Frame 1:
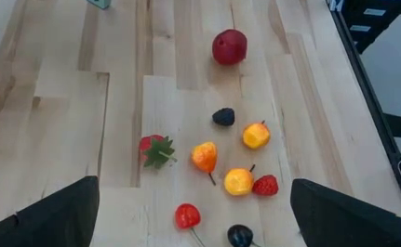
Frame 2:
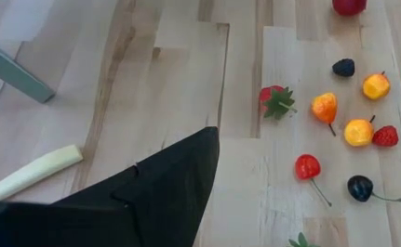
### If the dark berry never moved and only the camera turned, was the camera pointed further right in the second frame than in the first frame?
no

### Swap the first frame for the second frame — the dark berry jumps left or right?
right

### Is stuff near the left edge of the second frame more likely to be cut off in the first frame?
yes

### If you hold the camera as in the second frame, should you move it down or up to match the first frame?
up

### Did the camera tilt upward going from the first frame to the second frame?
no

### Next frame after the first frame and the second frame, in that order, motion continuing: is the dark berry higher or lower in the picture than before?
higher

